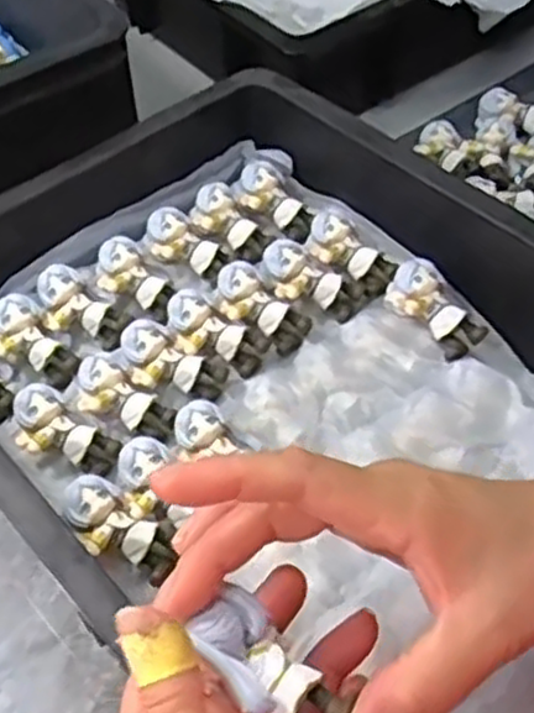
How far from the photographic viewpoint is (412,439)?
17.60 inches

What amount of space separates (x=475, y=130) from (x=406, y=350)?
23.2 centimetres

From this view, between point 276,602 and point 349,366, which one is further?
point 349,366

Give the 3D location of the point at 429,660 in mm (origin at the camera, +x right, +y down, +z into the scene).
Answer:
(48, 91, 251)

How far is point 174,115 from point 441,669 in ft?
1.320

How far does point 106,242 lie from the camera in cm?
51.9

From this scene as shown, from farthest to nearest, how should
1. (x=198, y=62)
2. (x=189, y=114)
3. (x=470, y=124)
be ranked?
(x=198, y=62)
(x=470, y=124)
(x=189, y=114)

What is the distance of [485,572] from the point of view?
260mm

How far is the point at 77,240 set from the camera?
53.3 centimetres

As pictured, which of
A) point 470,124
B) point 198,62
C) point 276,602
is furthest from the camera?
point 198,62

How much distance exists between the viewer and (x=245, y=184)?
561 mm

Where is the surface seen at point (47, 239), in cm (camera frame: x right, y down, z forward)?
(-13.6, -7.2, 52.5)

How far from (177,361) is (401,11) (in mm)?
311

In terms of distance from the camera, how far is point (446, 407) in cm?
45.6

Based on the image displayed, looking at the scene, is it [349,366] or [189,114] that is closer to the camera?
[349,366]

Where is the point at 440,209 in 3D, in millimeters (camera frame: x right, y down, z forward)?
(101, -85, 507)

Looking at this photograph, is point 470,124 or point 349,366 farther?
point 470,124

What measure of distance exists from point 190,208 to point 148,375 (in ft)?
0.452

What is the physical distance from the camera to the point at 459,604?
0.256m

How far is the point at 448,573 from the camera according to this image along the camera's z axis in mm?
258

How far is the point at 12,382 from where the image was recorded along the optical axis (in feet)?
1.586

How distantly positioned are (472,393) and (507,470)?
4.7 cm

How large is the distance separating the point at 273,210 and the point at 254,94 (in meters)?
0.077
